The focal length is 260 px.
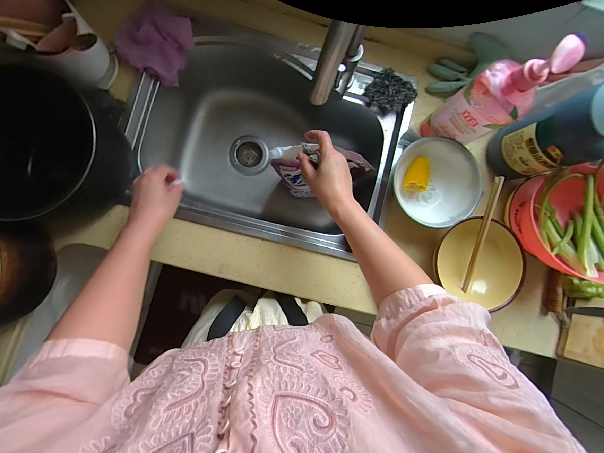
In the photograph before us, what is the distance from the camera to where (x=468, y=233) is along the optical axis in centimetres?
51.0

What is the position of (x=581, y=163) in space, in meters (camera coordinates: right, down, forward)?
(0.472, -0.106, 0.446)

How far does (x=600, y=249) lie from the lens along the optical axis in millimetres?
446

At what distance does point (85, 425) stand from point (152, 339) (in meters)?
1.083

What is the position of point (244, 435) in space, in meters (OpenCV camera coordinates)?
(-0.038, 0.138, 0.175)

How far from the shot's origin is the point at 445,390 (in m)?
0.215

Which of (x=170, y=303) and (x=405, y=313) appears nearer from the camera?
(x=405, y=313)

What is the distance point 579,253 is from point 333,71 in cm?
52.9

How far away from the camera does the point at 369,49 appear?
0.564 meters

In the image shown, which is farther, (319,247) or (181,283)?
(181,283)

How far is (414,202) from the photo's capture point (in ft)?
1.772

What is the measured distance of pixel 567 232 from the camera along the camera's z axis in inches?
19.18

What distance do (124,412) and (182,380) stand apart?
0.170ft

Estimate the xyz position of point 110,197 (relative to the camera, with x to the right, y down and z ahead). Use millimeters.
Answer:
(-365, -57, 502)

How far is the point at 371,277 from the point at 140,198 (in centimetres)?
35.1

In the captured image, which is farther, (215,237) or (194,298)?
(194,298)

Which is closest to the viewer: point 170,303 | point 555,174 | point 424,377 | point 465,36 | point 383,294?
point 424,377

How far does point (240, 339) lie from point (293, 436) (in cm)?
15.1

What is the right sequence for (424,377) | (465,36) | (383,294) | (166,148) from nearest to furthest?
(424,377), (383,294), (465,36), (166,148)

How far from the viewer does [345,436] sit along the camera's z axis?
18.5cm

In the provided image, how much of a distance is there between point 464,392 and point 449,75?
57.6cm

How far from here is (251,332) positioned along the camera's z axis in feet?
1.118

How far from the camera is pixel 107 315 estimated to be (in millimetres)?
311
